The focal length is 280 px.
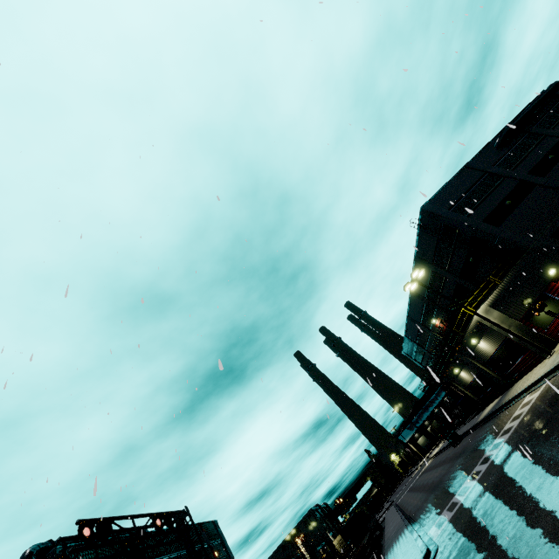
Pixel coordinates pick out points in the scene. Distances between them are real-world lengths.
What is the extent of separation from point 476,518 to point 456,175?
3161 cm

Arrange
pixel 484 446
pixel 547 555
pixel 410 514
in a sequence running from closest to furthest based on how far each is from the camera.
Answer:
pixel 547 555
pixel 484 446
pixel 410 514

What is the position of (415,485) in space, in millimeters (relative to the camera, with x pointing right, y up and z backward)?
(22475, -34037, -46250)

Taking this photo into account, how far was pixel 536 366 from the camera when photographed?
21.2m

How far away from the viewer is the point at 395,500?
6781 cm

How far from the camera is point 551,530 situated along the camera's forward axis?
6066mm

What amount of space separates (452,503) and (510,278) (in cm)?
1726

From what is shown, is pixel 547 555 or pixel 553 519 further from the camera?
pixel 553 519

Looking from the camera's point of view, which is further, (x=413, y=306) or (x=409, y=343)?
(x=409, y=343)

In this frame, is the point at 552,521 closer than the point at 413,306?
Yes

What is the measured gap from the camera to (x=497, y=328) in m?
21.4

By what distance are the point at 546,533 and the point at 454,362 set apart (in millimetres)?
27511

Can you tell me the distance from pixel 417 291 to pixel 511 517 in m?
35.8

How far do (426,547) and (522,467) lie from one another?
602 centimetres

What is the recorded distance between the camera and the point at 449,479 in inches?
858

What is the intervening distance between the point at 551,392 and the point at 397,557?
12.8 metres

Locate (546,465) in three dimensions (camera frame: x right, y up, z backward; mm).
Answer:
(8107, -5666, -8492)

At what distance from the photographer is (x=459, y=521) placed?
12156mm

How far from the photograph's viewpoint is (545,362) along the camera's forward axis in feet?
61.1

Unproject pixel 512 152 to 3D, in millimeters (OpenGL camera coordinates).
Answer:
(25817, 14095, -31000)

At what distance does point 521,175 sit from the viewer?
28359mm

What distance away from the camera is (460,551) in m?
9.69

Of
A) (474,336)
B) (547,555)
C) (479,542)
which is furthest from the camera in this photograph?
(474,336)
